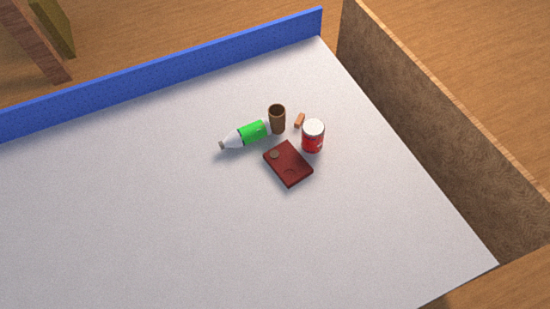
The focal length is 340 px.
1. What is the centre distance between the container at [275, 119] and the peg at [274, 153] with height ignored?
12.6 cm
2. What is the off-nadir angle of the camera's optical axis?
32°
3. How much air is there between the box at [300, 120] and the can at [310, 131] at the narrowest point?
4.3 cm
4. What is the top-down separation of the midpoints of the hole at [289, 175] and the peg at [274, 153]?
9.1 cm
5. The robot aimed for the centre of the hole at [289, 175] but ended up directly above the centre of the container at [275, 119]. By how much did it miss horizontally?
20.6 cm
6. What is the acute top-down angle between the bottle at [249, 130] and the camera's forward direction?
68°
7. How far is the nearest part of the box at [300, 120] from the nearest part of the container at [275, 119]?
3.0 cm
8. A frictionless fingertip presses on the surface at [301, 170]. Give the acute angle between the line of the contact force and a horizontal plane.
89°
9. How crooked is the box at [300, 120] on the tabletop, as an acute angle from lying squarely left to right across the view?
65°
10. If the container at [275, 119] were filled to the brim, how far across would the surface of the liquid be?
5.2 cm
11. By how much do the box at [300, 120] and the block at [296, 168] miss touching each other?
7.0 cm
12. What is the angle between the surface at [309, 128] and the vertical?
89°
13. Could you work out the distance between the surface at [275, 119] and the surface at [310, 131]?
13.1 cm
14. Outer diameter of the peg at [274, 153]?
3.2 cm
